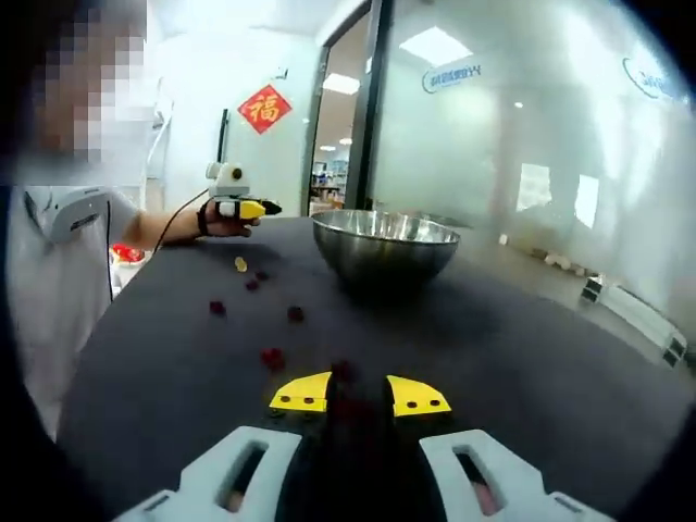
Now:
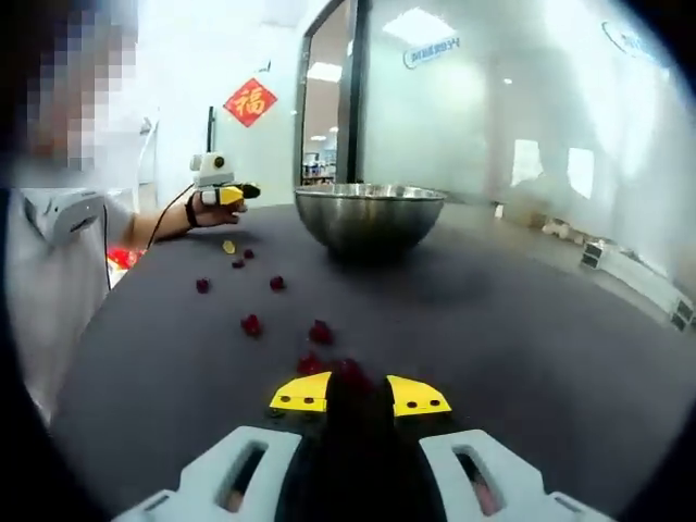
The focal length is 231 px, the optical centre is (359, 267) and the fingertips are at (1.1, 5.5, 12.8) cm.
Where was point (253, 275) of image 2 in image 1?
[267, 299]
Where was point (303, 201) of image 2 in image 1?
[323, 233]
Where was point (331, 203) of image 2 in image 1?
[350, 240]
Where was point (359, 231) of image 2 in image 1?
[374, 267]
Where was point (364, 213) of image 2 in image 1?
[380, 252]
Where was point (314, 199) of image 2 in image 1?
[334, 234]
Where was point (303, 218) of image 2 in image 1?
[320, 247]
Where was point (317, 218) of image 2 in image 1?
[334, 251]
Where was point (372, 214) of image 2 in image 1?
[388, 254]
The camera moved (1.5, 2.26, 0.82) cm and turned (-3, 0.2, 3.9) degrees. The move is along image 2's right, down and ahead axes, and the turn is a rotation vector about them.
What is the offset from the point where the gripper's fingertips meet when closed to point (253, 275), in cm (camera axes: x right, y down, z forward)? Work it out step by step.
Same point in image 1: (267, 299)
Lens distortion: too large to triangulate
Estimated depth ≈ 24.0 cm
Right of the camera ≈ -11.9 cm
Down from the camera ≈ 1.0 cm
Offset = (right, down, depth) - fingertips = (-11.9, 1.0, 24.0) - (1.1, 5.5, 12.8) = (-13.0, -4.5, 11.2) cm
Between the fingers? no
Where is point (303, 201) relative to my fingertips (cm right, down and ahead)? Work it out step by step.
Same point in image 1: (323, 233)
Lens distortion: too large to triangulate
Estimated depth ≈ 23.7 cm
Right of the camera ≈ -6.0 cm
Down from the camera ≈ -7.1 cm
Offset = (right, down, depth) - fingertips = (-6.0, -7.1, 23.7) - (1.1, 5.5, 12.8) = (-7.1, -12.6, 10.9) cm
Between the fingers? no
